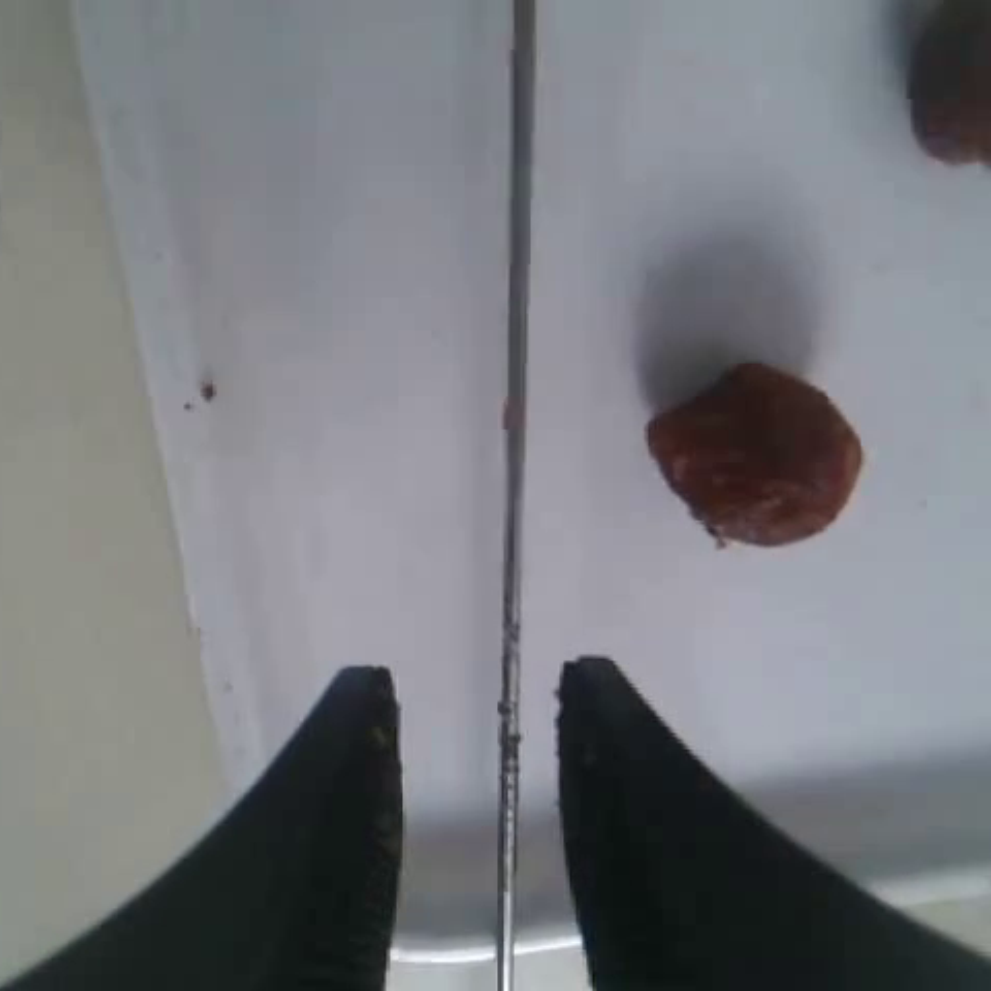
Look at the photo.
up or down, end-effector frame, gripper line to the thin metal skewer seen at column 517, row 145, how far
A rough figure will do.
Up: 7 cm
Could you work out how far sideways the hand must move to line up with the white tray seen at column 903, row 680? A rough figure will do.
Right: 7 cm
